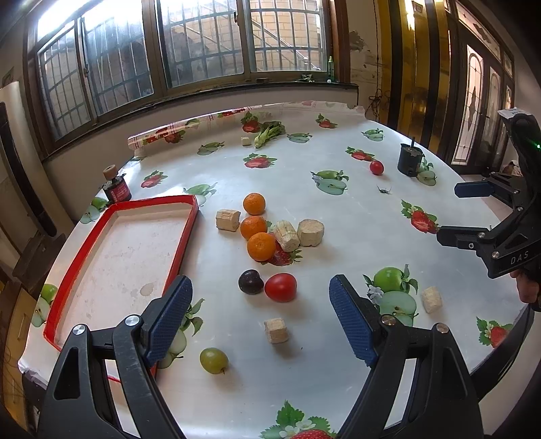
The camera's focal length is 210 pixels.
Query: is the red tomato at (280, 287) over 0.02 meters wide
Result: Yep
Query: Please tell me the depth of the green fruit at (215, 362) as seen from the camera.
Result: Somewhere near 0.152 meters.
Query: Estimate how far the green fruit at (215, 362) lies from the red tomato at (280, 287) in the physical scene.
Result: Approximately 0.100 meters.
